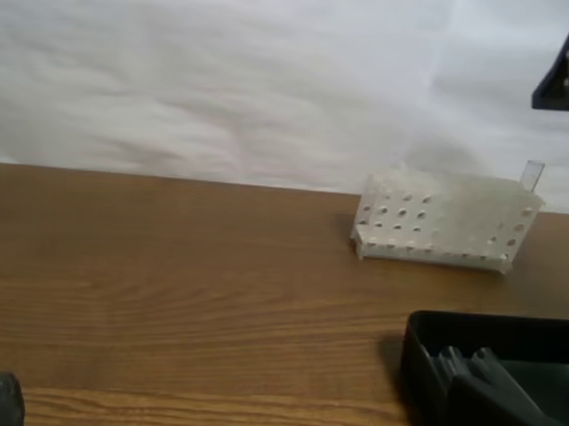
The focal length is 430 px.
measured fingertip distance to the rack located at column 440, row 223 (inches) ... 17.3
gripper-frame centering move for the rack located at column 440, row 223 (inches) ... 8.6 to the right, 4.6 down
